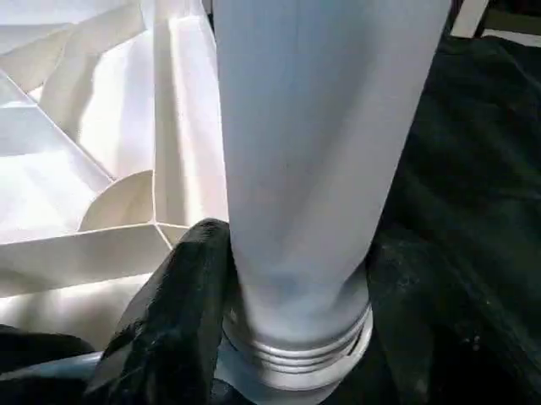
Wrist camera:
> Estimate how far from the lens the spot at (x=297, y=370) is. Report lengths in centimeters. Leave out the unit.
8.3
